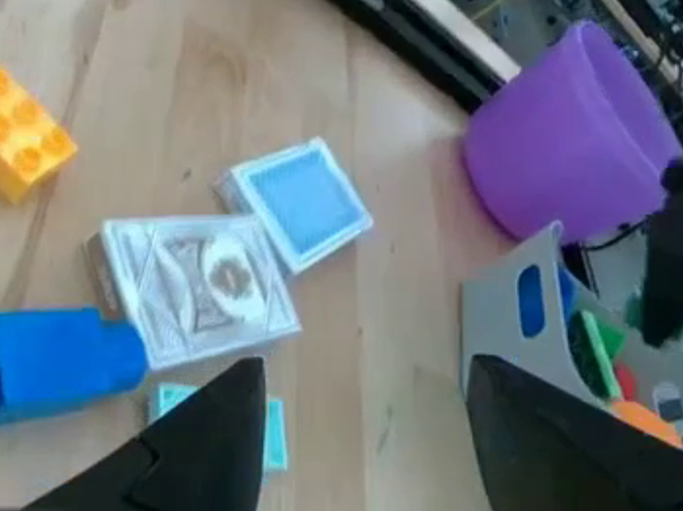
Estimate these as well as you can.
If you cropped rows off the top of the photo one at a time, which of the blue card at (301, 205) or the blue brick at (51, 357) would disappear first? Answer: the blue card
Treated as a south-up map, would the blue card at (301, 205) lie to the south of the blue brick at (51, 357)? Answer: yes
Name the side of the blue brick at (51, 357) where the blue card at (301, 205) isn't, right or left. Answer: left
If you removed whichever of the blue brick at (51, 357) or the blue card at (301, 205) is further right in the image, which would remain? Answer: the blue brick
